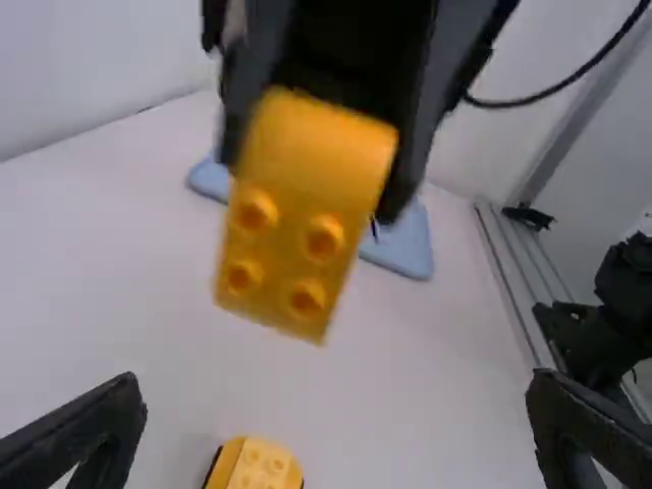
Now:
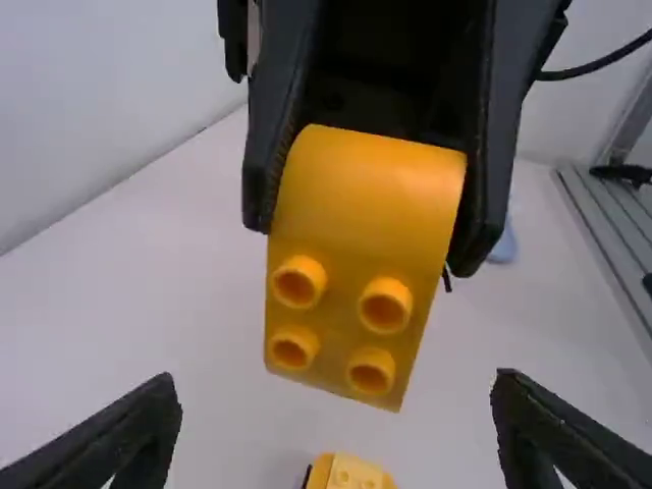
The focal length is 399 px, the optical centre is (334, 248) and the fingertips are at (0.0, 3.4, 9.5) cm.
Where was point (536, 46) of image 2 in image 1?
[465, 55]
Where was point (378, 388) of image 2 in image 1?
[309, 314]
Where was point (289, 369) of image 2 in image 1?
[237, 294]
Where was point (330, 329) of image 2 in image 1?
[276, 259]
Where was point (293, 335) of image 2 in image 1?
[246, 263]
